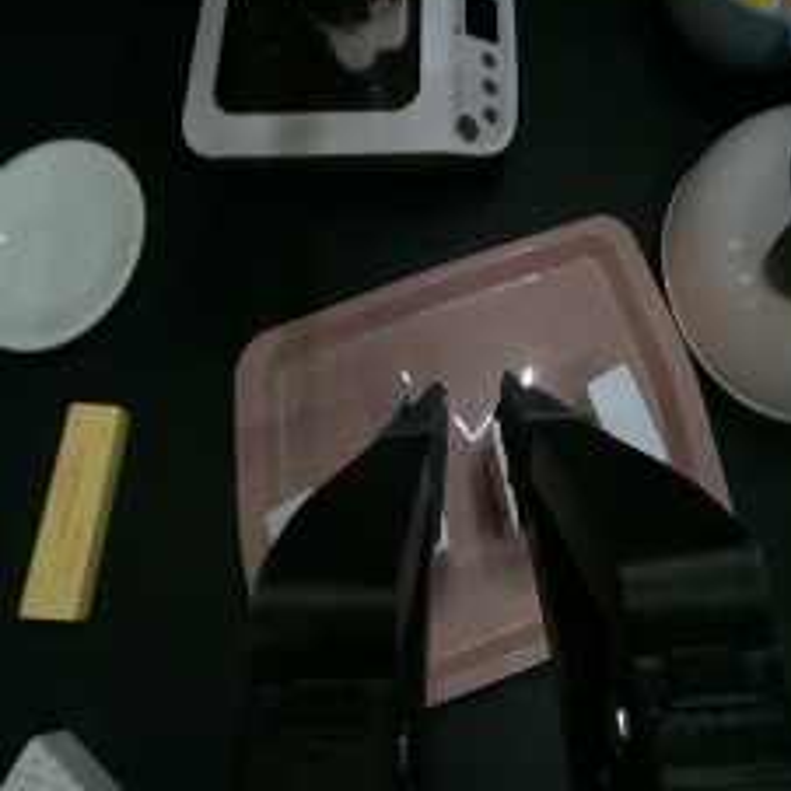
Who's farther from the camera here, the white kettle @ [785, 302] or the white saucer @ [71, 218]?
the white saucer
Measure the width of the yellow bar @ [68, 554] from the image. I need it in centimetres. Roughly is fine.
approx. 3 cm
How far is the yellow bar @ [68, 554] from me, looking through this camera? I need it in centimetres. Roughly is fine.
approx. 26 cm
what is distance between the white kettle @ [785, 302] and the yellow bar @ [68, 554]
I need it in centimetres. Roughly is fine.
approx. 34 cm
